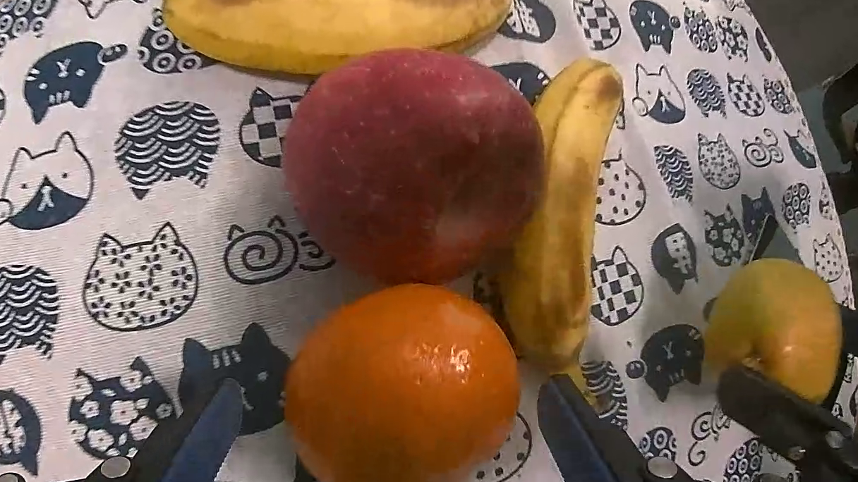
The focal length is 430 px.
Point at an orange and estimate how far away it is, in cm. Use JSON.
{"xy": [403, 387], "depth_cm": 9.4}
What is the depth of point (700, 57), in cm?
20.4
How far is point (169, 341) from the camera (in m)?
0.129
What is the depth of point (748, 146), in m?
0.204
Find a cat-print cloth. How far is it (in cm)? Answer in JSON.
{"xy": [63, 225], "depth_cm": 12.3}
